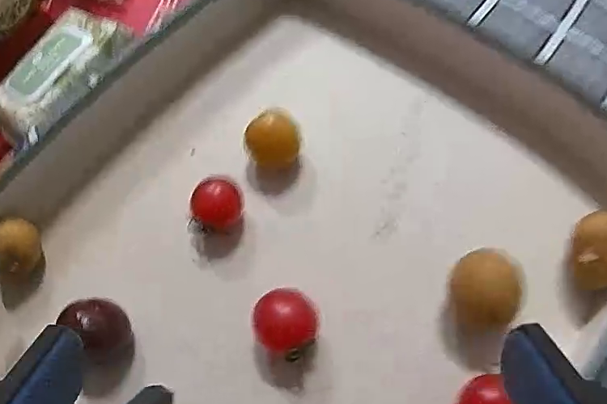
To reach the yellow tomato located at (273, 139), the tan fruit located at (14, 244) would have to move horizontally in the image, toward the right.
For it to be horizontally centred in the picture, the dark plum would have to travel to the right.
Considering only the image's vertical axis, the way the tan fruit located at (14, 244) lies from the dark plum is up.
